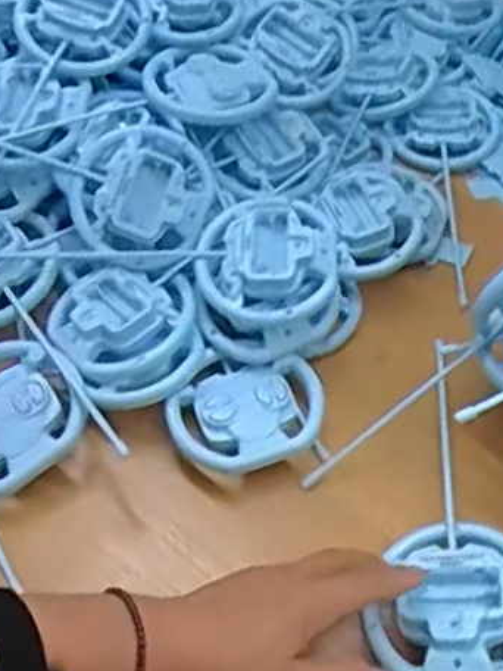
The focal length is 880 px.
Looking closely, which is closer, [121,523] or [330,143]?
[121,523]

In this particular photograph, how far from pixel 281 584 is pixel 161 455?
187 mm

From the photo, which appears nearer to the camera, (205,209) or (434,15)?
(205,209)

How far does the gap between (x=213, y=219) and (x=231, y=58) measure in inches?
6.08

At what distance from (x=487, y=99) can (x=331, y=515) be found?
436mm

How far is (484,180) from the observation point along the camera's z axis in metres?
0.774

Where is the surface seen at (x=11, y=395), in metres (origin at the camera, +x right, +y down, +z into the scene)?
(-0.156, 0.038, 0.584)

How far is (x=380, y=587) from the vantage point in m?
0.469

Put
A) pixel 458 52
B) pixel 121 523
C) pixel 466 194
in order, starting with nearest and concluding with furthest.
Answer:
1. pixel 121 523
2. pixel 466 194
3. pixel 458 52

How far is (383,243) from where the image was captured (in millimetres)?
657

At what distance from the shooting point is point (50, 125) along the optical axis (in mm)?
632

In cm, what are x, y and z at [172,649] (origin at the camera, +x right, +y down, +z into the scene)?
(-3.4, 13.7, 40.8)

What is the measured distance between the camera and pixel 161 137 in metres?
0.641

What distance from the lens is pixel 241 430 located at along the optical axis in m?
0.584

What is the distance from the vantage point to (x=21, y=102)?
25.37 inches

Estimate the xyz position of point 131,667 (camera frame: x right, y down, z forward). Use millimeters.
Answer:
(-52, 142, 402)

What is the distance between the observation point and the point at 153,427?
2.026 ft

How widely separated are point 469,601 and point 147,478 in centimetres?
22.6

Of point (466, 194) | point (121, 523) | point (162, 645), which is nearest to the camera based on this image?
point (162, 645)

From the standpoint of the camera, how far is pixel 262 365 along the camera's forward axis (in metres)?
0.615

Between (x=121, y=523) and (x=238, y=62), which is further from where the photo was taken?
(x=238, y=62)

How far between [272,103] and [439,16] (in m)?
0.285

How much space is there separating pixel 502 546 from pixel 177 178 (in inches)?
12.66
